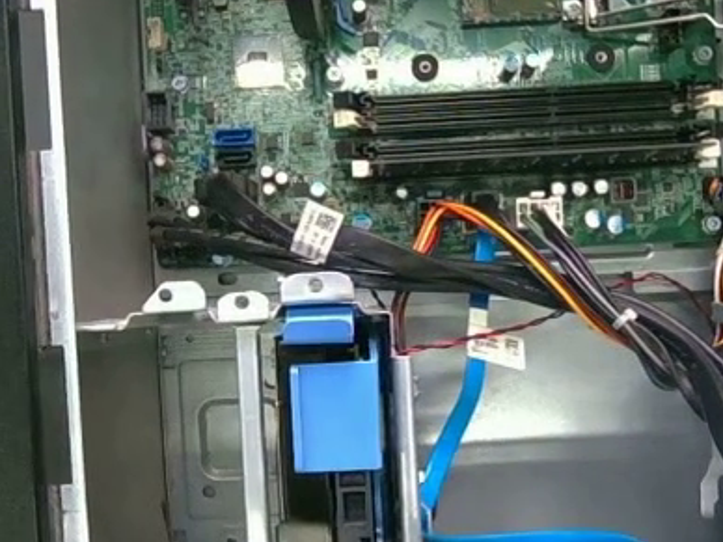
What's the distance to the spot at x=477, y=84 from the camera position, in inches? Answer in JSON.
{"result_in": 12.8}
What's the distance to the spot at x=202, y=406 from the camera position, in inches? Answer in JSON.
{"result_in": 13.0}
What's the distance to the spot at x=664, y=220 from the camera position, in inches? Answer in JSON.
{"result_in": 12.7}
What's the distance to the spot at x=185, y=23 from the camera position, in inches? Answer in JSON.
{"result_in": 12.7}
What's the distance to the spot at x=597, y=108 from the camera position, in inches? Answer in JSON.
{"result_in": 12.5}
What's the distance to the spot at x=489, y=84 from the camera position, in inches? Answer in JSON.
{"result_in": 12.8}
